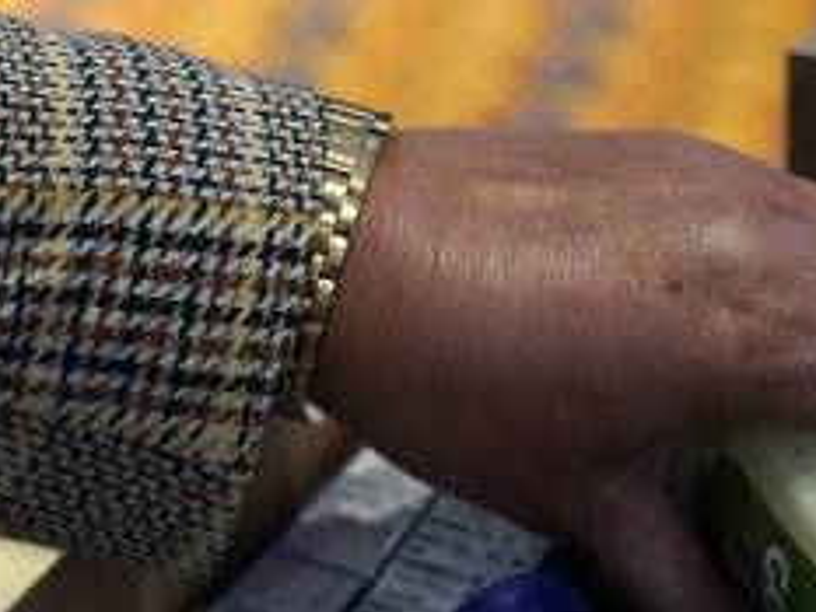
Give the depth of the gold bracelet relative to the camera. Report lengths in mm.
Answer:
It's roughly 843 millimeters from the lens.
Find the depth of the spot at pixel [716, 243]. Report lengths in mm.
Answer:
865 millimeters or so.
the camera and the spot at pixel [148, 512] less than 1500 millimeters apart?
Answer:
Yes
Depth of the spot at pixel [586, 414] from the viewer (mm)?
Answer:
866 millimeters, roughly.
